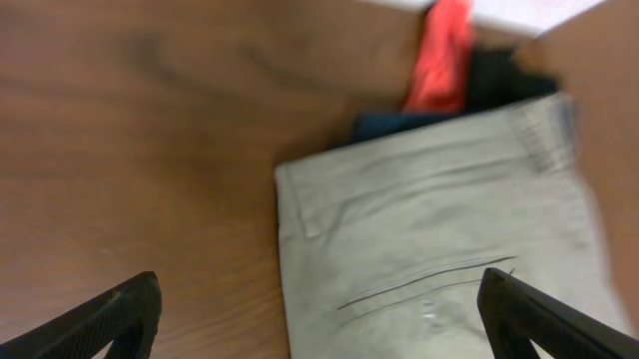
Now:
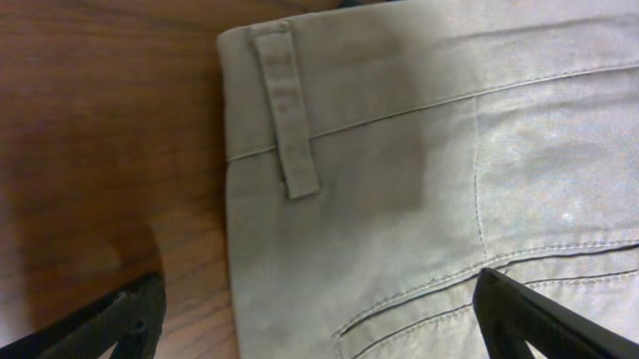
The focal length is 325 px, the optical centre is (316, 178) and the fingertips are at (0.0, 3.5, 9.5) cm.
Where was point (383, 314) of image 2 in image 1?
[361, 301]
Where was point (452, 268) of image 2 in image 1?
[399, 276]
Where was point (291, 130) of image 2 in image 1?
[307, 209]
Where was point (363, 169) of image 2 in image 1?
[346, 225]
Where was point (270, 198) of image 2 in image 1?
[298, 240]
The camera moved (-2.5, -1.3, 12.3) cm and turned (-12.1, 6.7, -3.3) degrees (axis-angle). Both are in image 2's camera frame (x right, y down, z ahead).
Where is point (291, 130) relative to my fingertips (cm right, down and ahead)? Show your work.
Same point in image 1: (307, 209)
Lens distortion: small, but the shift is too small to rely on once the turn is undone
Depth by eye ≈ 11.6 cm
Right of the camera = (x − centre x) × depth ÷ focal length = (291 − 316) × 11.6 ÷ 325 = -0.9 cm
Down from the camera = (y − centre y) × depth ÷ focal length = (130 − 178) × 11.6 ÷ 325 = -1.7 cm
Offset = (right, down, depth) − fingertips = (-0.9, -1.7, 11.6) − (0.0, 3.5, 9.5) = (-0.9, -5.2, 2.1) cm
If I closed now, would that point be between the fingertips? no
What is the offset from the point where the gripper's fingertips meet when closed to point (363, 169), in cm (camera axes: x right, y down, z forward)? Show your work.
Same point in image 1: (346, 225)
Lens distortion: small
Without the rotation = (346, 225) rotated by (12.1, -6.7, 3.3) degrees = (307, 156)
Parallax in x = 307 − 363 = -56 px
Pixels from centre = 307 − 316 = -9 px
Depth = (focal length × move right − pixels from centre × move ahead) ÷ parallax = (325 × (-2.5) − (-9) × 12.3) ÷ (-56) = (-812.5 − (-110.7)) ÷ (-56) = -701.8 ÷ (-56) = 12.5 cm
Right of the camera = (x − centre x) × depth ÷ focal length = (363 − 316) × 12.5 ÷ 325 = 1.8 cm
Down from the camera = (y − centre y) × depth ÷ focal length = (169 − 178) × 12.5 ÷ 325 = -0.3 cm
Offset = (right, down, depth) − fingertips = (1.8, -0.3, 12.5) − (0.0, 3.5, 9.5) = (1.8, -3.8, 3.0) cm
If I closed now, would that point be between the fingertips? no
